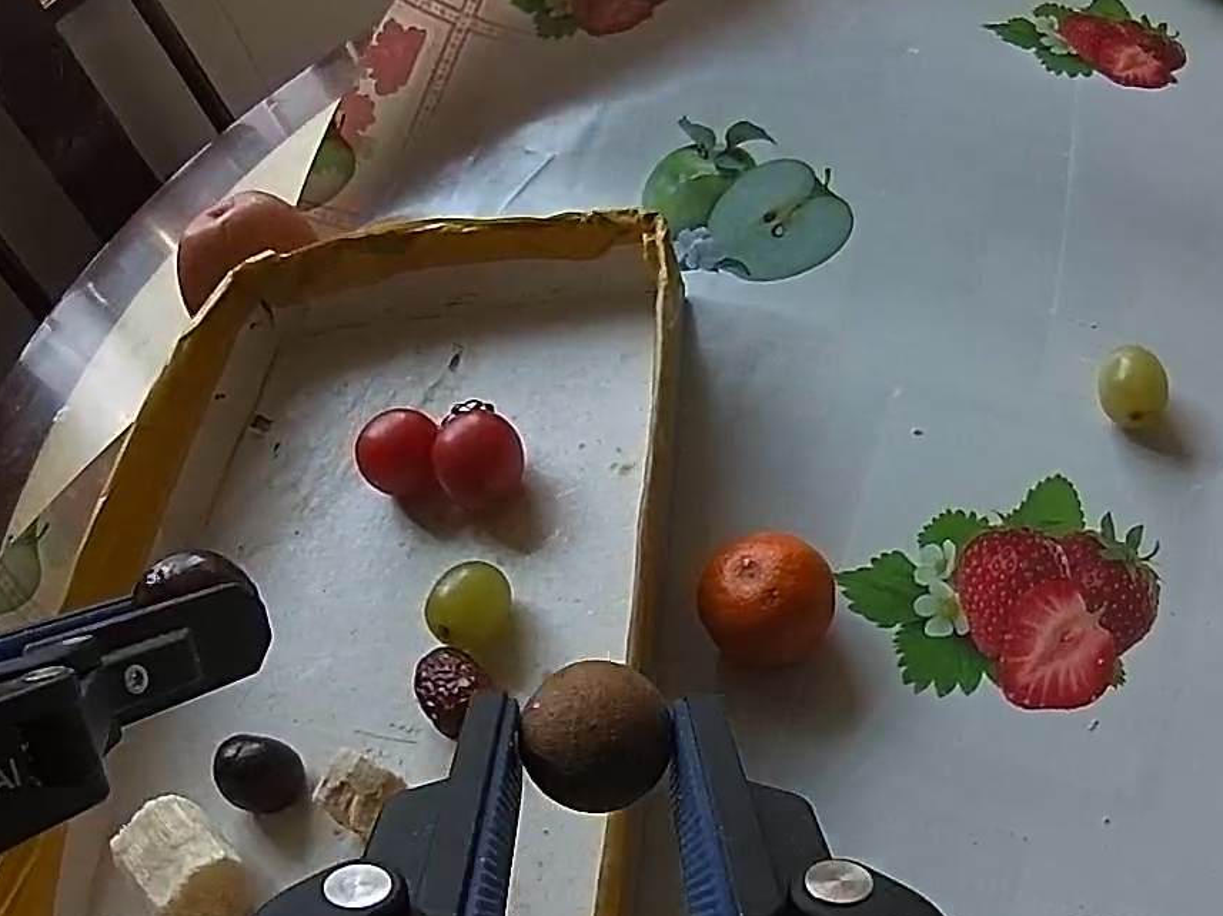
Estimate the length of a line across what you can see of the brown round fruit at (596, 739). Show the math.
Actual size ≈ 2.1 cm
Edges: (596, 659), (596, 813)
Size in pixels = 813 - 659 = 154 px
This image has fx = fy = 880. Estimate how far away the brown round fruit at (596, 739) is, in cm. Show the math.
Depth = focal length × actual size / size in pixels = 880 × 2.1 / 154 = 12.0 cm
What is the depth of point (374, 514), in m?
0.303
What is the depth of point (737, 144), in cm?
34.8
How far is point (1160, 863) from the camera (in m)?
0.168
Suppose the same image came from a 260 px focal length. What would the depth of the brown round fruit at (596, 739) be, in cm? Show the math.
Depth = focal length × actual size / size in pixels = 260 × 2.1 / 154 = 3.5 cm
